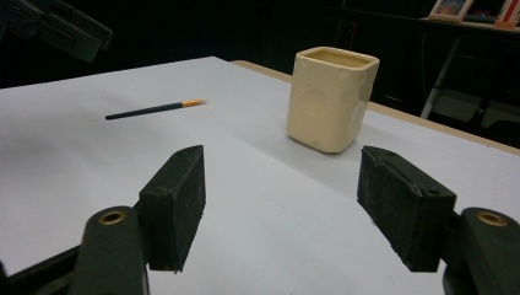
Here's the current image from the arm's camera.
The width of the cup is 3.7 inches.
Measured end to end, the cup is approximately 5.2 inches.
